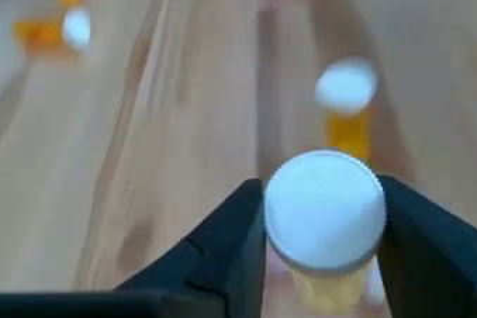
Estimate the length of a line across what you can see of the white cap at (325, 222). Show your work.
Real span ~ 2.5 cm
Endpoints: (325, 151), (325, 272)
Span in pixels = 272 - 151 = 121 px
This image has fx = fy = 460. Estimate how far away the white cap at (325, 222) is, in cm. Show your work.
Depth = focal length * real span / span in pixels = 460 * 2.5 / 121 = 9.5 cm
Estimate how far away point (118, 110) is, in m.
0.319
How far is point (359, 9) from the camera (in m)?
0.365
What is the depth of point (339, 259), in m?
0.087
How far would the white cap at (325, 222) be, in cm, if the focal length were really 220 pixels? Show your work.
Depth = focal length * real span / span in pixels = 220 * 2.5 / 121 = 4.5 cm
